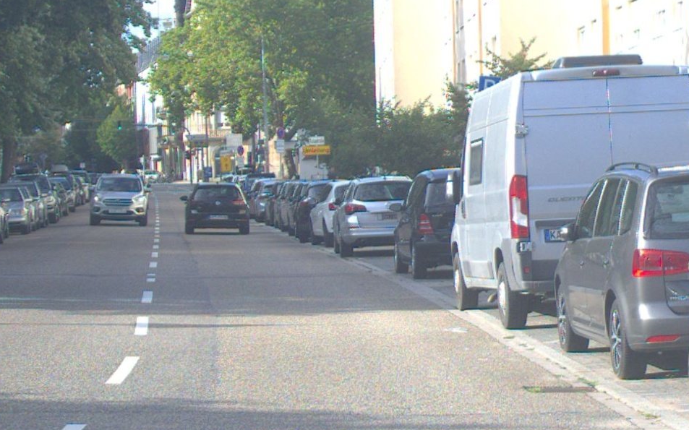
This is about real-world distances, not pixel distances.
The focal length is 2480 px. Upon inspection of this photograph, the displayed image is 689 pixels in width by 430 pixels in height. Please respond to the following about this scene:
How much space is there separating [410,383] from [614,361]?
8.45 feet

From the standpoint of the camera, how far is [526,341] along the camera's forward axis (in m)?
23.0

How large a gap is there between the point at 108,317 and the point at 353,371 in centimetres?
730

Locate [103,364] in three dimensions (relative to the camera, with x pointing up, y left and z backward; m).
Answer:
(-1.19, 1.92, -19.89)

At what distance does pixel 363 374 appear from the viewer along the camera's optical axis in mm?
19399

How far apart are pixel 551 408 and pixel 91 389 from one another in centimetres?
329

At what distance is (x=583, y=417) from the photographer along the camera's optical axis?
15.9 metres

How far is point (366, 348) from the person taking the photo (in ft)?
72.8

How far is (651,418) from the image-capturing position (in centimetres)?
1599

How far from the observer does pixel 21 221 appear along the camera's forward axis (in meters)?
58.2

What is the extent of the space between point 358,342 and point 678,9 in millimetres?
44269

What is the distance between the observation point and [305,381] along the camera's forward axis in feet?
61.6

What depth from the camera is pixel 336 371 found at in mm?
19488

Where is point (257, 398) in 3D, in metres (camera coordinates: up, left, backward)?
(-1.26, 0.60, -17.16)

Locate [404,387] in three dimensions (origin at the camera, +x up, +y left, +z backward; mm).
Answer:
(-1258, -439, -18127)

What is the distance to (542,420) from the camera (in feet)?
51.6
